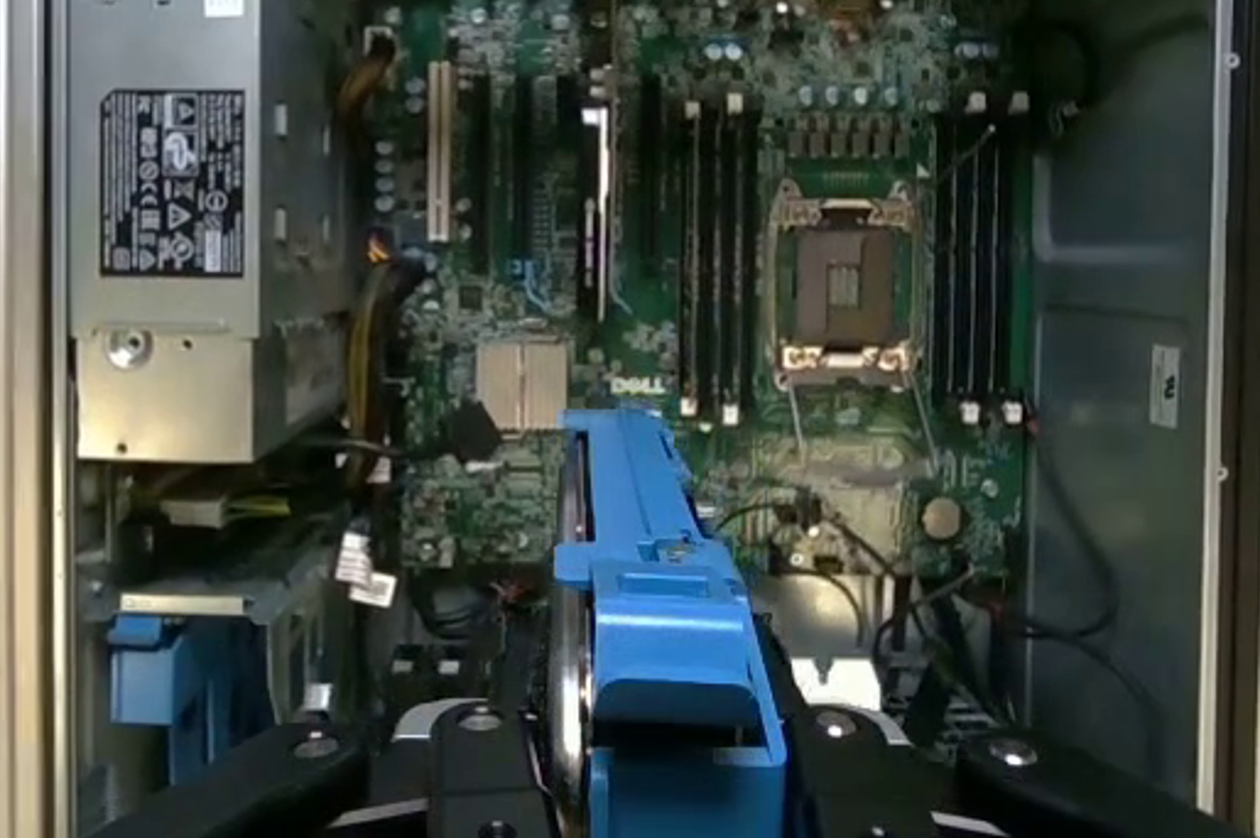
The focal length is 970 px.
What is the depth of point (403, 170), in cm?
47.5
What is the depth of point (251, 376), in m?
0.334
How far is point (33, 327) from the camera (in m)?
0.506
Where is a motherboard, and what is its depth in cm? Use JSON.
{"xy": [721, 204], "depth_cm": 46.9}
